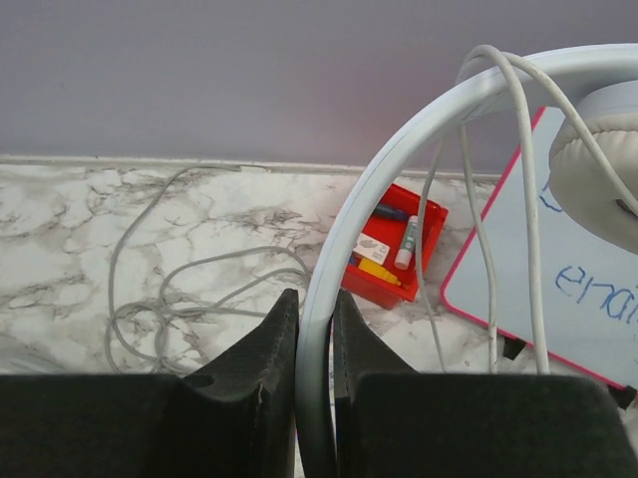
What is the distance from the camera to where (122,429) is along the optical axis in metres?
0.032

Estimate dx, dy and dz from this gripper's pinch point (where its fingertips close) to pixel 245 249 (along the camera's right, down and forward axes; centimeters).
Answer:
(-9.8, -0.6, 43.7)

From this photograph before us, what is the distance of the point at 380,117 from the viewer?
57.8 centimetres

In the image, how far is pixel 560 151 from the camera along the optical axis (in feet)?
0.439

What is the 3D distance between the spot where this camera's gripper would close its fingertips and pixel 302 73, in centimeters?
41.8

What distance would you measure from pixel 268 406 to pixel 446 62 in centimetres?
51.0

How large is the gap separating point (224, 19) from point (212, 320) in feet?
1.114

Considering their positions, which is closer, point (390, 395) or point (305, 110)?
point (390, 395)

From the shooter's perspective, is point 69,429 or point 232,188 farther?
point 232,188

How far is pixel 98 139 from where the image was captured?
0.601 meters

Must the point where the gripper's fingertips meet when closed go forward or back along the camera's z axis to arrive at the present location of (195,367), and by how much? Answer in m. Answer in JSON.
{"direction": "forward", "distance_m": 0.363}

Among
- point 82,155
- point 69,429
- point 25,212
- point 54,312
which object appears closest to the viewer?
point 69,429

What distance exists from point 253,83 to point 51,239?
32.6 cm

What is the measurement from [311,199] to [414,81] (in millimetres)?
216

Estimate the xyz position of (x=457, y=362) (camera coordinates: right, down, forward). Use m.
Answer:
(0.179, 0.161, 0.548)

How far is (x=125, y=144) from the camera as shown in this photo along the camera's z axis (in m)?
0.614

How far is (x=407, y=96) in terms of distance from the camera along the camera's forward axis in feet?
1.782

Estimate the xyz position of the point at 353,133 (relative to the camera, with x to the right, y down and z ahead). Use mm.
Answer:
(49, -148, 609)

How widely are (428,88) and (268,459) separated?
0.533m

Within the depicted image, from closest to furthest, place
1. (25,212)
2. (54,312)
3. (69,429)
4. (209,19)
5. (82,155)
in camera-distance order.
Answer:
1. (69,429)
2. (209,19)
3. (54,312)
4. (25,212)
5. (82,155)

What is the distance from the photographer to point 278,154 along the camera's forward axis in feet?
2.128

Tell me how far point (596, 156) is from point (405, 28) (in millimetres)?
391

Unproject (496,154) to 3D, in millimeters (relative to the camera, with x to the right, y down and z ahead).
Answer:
(275, -130, 652)

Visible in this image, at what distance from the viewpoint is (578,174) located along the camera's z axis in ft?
0.426

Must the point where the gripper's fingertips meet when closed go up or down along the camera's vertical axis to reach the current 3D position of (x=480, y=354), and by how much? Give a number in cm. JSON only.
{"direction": "down", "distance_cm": 13.2}

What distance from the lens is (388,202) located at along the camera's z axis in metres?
0.622

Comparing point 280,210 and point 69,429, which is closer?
point 69,429
